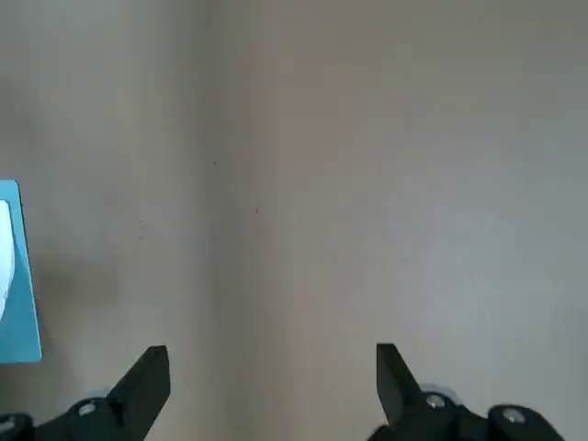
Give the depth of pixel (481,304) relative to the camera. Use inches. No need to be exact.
Roughly 23 inches from the viewpoint.
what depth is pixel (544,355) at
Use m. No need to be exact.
Around 0.59 metres.
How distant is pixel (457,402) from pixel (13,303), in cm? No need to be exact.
Roughly 75 centimetres.
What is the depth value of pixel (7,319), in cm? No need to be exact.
57 centimetres from the camera.
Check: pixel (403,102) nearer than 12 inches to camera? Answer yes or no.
no
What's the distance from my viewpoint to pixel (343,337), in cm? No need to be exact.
Pixel (343,337) sits about 60 centimetres away.
